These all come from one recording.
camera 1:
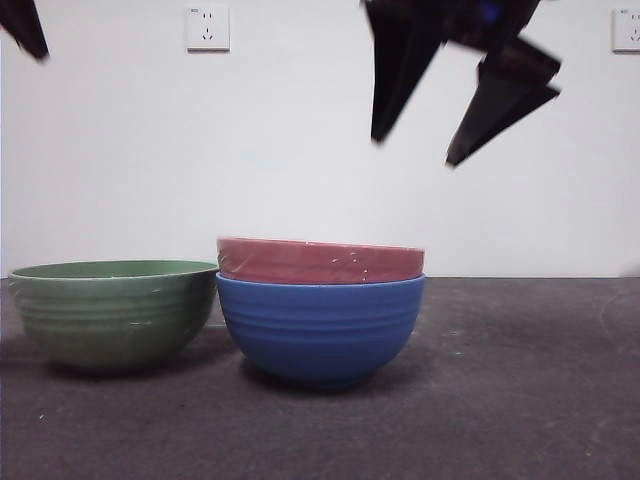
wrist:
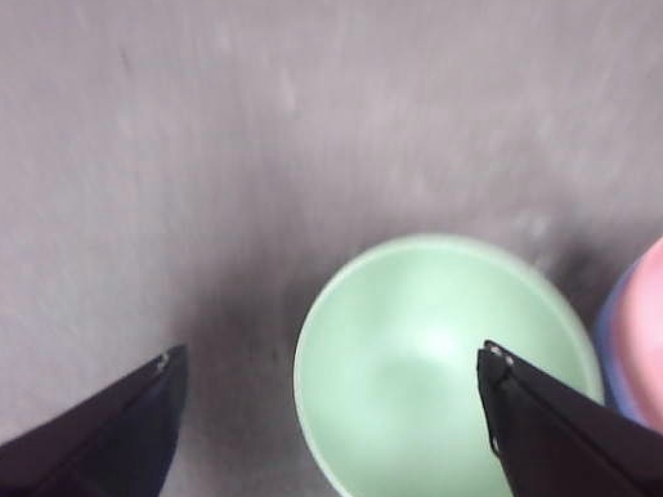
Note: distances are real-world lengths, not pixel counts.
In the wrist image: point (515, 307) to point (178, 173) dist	252 mm
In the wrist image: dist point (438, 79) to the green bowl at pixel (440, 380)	259 mm
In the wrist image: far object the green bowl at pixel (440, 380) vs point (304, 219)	point (304, 219)
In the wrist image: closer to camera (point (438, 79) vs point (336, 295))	point (336, 295)
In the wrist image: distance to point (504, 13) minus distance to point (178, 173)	104 mm
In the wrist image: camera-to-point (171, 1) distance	512 mm
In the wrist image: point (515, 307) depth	328 mm
